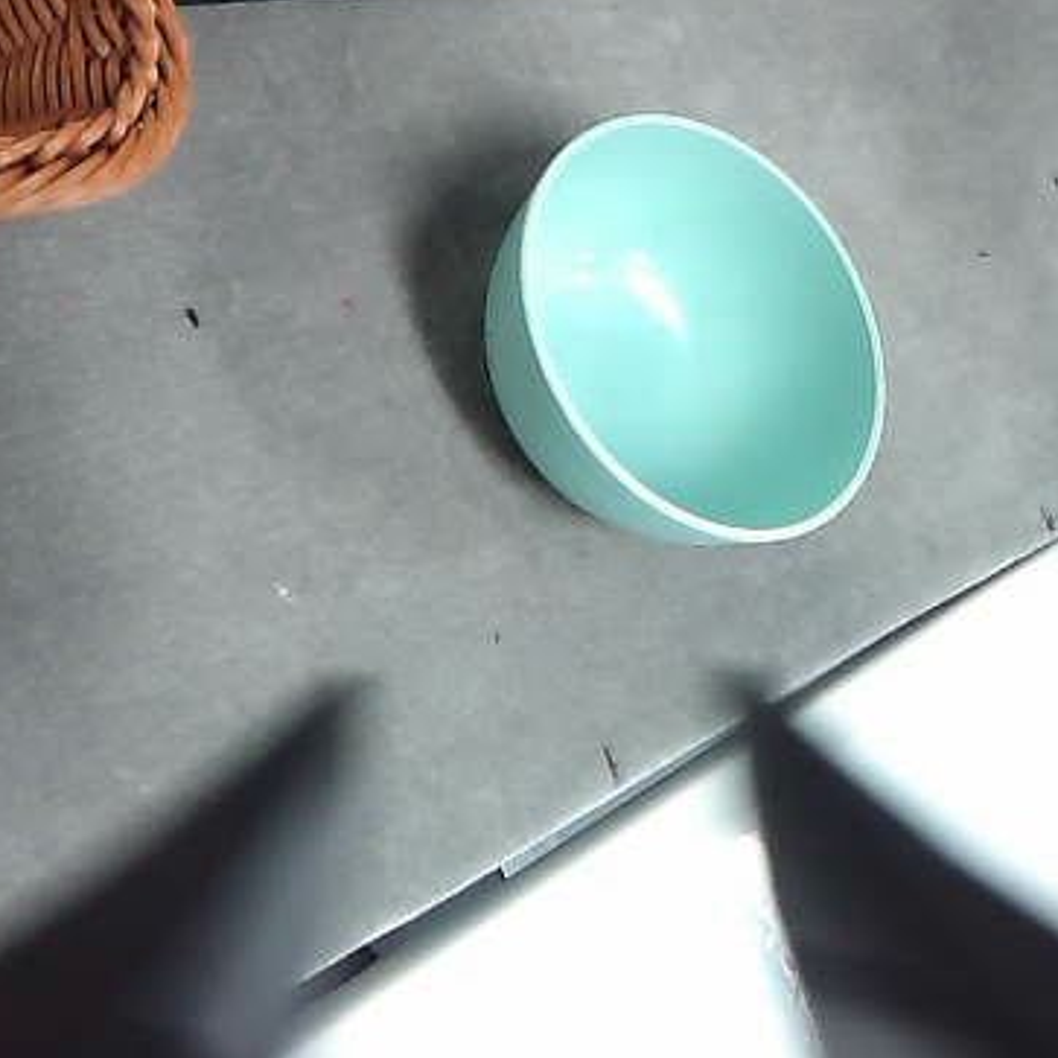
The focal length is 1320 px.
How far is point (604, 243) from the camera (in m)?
0.397
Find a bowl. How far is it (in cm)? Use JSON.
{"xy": [683, 342], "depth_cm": 41.0}
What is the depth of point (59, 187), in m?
0.256
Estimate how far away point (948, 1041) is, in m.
0.068
